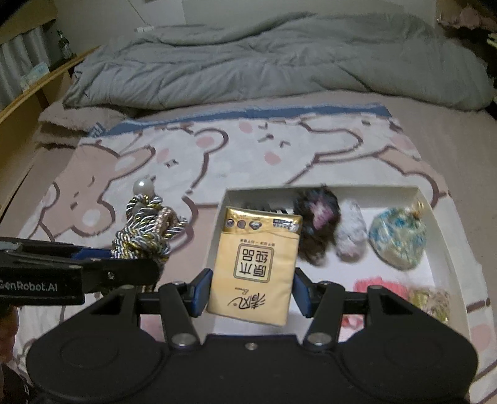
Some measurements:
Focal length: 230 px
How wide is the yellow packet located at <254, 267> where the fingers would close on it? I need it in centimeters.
4.4 centimeters
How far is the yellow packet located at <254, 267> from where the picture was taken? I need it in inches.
4.9 inches
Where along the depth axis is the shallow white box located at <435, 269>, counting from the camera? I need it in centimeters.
24.4 centimeters
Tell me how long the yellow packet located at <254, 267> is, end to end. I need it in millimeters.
63 millimeters
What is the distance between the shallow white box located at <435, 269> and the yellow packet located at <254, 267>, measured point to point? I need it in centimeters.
28.5 centimeters
